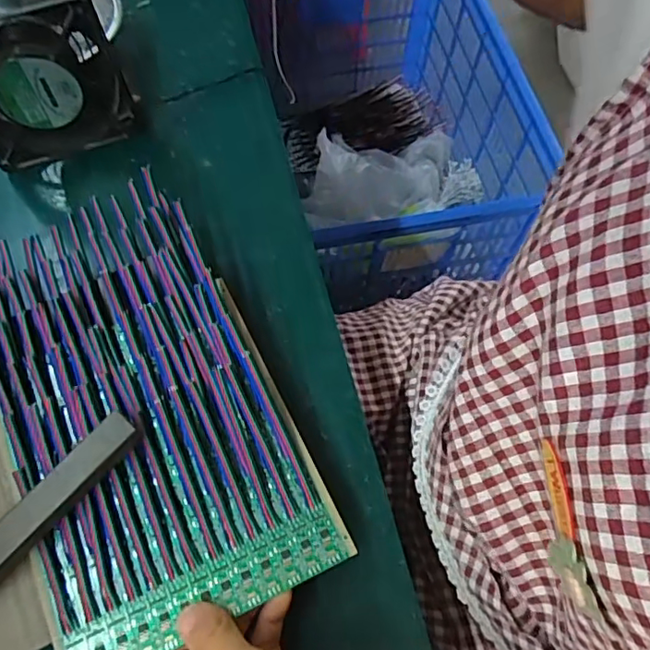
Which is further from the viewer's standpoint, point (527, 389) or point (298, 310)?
point (298, 310)

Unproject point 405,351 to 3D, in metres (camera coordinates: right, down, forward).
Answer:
(0.070, 0.023, 0.470)

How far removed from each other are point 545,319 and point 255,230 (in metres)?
0.249

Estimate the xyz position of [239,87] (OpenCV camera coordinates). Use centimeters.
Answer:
(-7.6, -20.9, 48.1)

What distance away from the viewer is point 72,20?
1.202ft

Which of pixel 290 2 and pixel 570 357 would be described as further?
pixel 290 2

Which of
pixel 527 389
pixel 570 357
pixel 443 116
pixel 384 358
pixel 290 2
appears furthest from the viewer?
pixel 443 116

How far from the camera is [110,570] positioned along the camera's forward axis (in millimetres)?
285

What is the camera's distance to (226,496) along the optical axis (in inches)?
11.91

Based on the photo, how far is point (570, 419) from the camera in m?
0.217

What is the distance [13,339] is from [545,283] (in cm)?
31.2

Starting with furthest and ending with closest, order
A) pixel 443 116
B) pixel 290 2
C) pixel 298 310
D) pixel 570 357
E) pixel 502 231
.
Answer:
1. pixel 443 116
2. pixel 290 2
3. pixel 502 231
4. pixel 298 310
5. pixel 570 357

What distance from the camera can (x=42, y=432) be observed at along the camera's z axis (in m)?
0.312

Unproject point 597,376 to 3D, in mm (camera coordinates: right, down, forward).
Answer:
(105, 20, 209)

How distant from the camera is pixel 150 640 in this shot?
27.0 cm

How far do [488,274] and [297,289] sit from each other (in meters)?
0.683

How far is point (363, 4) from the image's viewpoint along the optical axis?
46.03 inches

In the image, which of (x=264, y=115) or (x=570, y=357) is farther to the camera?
(x=264, y=115)

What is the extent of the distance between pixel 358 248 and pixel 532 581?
23.99 inches

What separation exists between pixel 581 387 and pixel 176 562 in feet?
0.734

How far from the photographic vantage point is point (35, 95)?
395 millimetres

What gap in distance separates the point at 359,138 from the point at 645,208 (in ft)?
3.628

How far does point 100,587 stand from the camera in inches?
11.08
